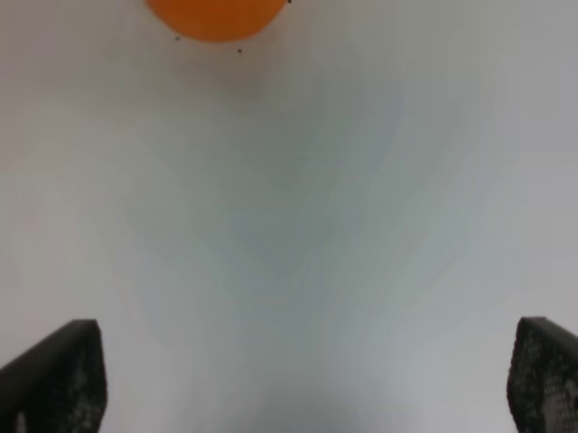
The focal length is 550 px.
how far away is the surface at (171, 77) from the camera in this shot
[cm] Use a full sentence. Along the camera's viewing axis, the surface at (171, 77) is 31.0 cm out.
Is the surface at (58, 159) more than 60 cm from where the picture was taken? no
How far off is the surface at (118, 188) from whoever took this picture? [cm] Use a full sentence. The picture puts the surface at (118, 188) at a depth of 31.4 cm.
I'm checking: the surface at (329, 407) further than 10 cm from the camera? yes
